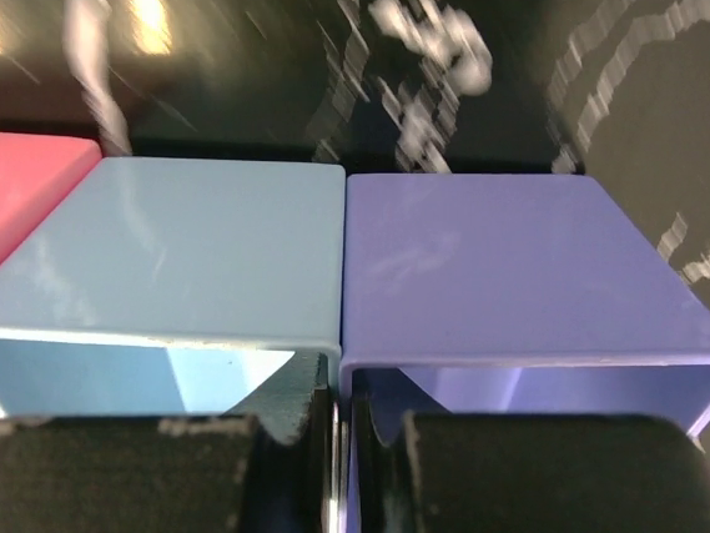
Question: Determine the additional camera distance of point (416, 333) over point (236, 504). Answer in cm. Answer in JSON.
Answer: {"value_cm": 5.6}

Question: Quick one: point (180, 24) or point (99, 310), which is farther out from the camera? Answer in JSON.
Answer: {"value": "point (180, 24)"}

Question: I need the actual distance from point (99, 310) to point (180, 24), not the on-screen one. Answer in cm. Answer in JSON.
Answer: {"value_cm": 7.6}

